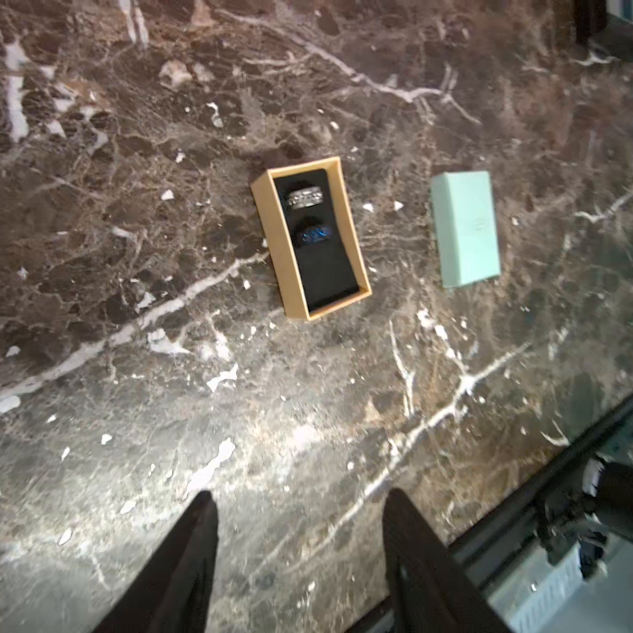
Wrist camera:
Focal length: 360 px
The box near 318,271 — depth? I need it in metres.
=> 0.206 m
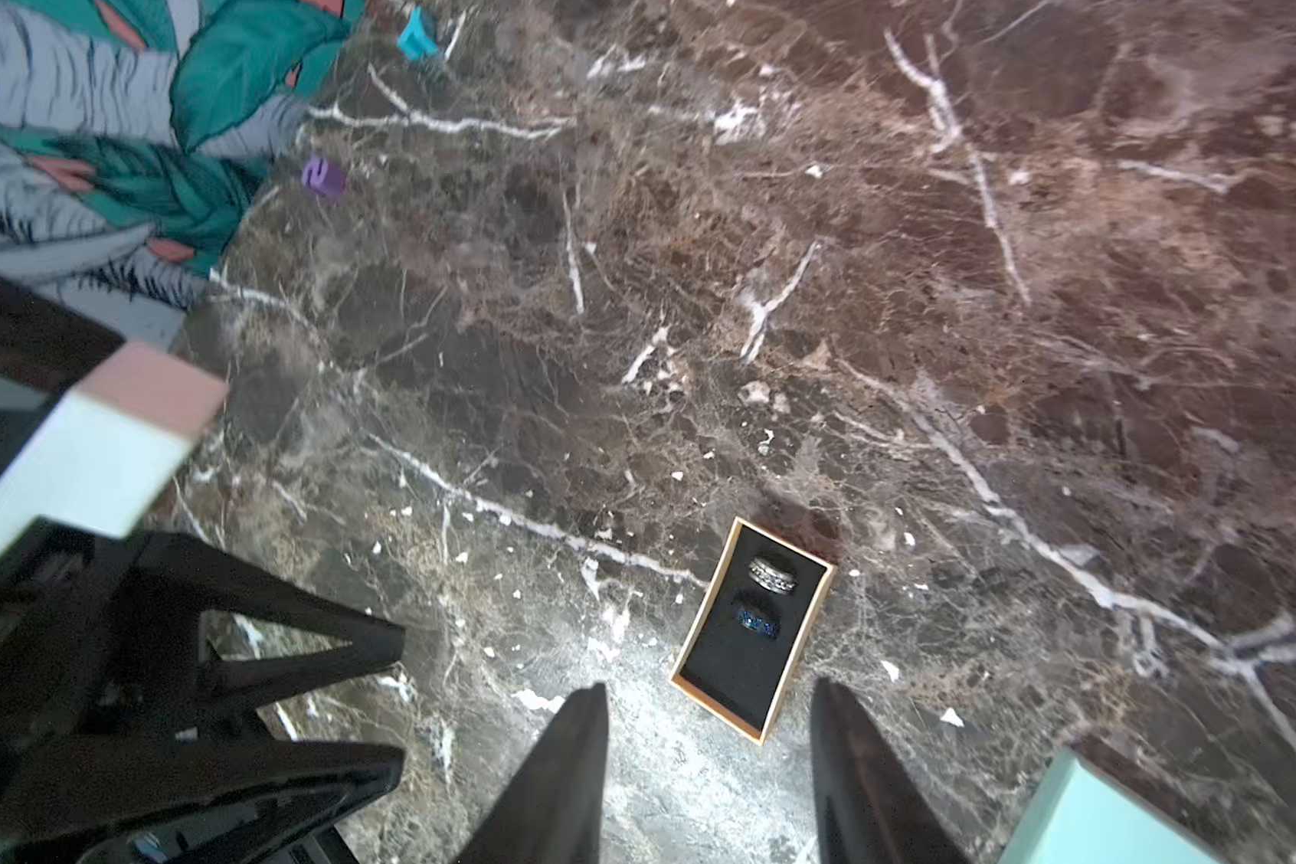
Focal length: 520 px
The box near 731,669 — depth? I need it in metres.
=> 0.236 m
